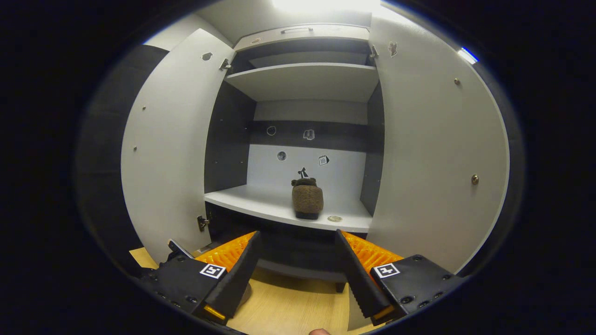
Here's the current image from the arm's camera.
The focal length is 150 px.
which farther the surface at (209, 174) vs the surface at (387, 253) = surface at (209, 174)
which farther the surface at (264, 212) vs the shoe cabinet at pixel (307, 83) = shoe cabinet at pixel (307, 83)
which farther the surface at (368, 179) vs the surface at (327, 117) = surface at (327, 117)
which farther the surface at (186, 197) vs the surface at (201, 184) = surface at (201, 184)
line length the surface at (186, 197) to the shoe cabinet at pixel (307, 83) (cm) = 55.3
